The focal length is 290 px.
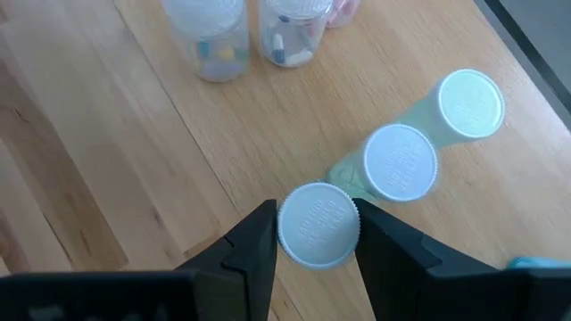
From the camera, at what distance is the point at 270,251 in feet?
0.281

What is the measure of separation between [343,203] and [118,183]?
264 mm

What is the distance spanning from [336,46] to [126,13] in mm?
119

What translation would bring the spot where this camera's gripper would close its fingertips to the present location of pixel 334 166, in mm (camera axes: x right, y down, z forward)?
(12, -16, 43)

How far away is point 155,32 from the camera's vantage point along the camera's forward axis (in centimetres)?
15.7

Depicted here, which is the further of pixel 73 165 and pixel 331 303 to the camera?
pixel 73 165

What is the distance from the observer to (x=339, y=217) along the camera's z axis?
8.9cm

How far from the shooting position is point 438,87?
104mm

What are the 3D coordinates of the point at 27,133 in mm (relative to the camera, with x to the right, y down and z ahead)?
(-256, -27, 276)

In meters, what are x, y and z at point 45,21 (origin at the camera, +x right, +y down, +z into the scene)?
(-0.255, -0.144, 0.297)

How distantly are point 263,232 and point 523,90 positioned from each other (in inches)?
7.65

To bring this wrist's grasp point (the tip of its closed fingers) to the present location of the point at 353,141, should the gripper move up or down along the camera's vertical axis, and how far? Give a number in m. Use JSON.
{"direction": "up", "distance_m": 0.029}

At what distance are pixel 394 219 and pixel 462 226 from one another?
10.0 centimetres

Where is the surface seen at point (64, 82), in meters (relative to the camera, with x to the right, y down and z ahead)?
(-0.230, -0.079, 0.289)

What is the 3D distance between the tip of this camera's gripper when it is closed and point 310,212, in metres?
0.021

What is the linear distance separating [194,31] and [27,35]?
0.303m

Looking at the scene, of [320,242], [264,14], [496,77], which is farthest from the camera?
[496,77]

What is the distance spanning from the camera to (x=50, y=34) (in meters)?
0.296

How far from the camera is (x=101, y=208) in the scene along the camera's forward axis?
273mm

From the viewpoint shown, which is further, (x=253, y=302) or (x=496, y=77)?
(x=496, y=77)

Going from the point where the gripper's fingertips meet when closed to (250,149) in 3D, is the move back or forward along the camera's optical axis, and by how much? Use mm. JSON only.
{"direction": "forward", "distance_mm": 44}

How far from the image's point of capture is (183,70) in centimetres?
15.6

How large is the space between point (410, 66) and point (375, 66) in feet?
0.074

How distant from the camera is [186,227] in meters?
0.279

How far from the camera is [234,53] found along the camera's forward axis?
5.31 inches

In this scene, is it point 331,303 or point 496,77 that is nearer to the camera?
point 331,303

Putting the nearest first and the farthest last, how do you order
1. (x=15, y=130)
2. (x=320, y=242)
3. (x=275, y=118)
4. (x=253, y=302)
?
(x=253, y=302) < (x=320, y=242) < (x=275, y=118) < (x=15, y=130)
